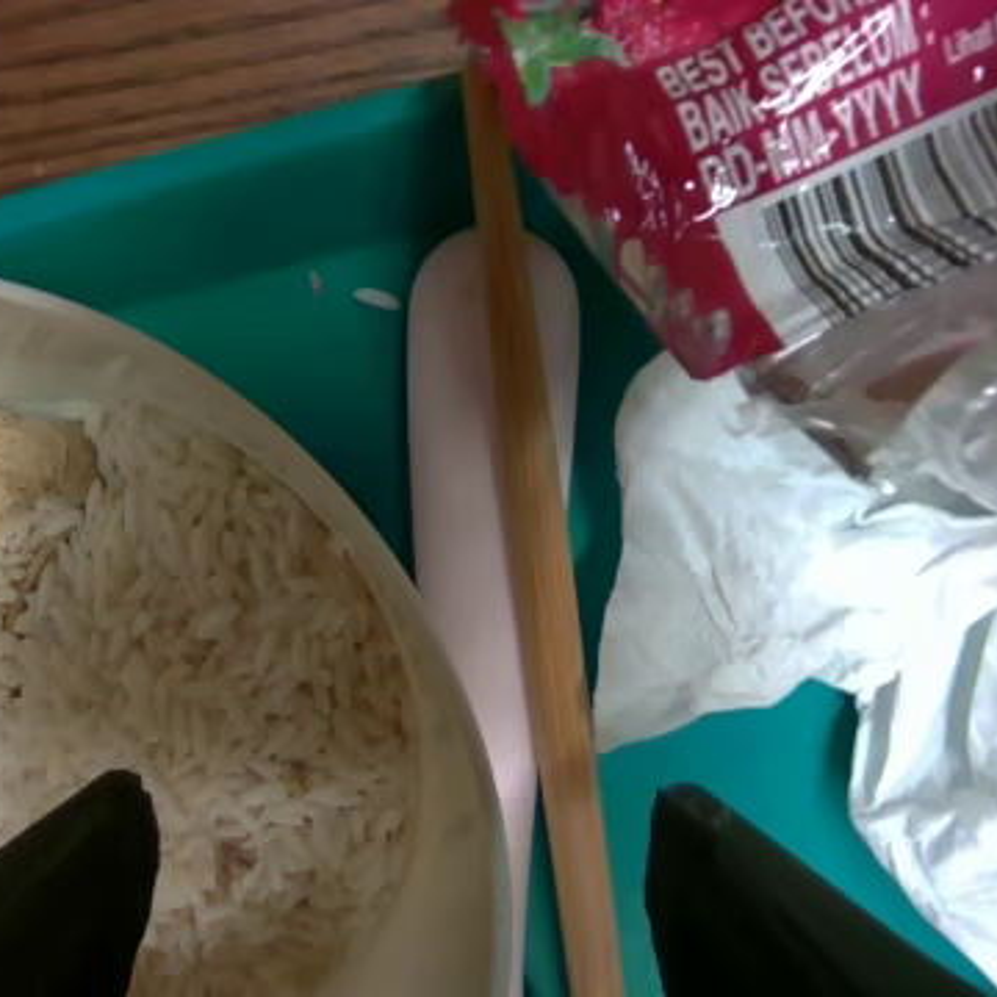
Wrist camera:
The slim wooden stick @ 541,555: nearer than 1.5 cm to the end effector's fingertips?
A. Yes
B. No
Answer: B
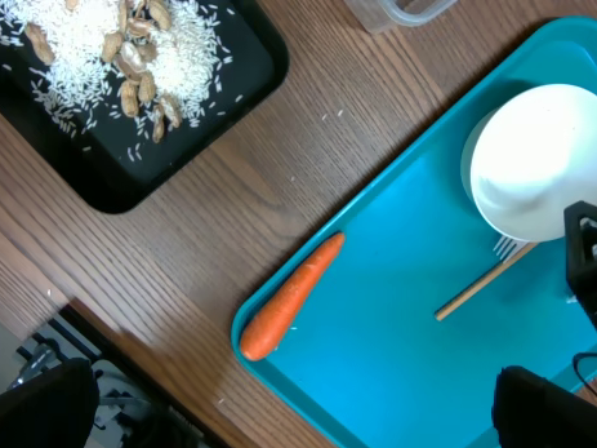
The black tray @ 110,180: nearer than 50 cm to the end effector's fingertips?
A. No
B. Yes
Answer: B
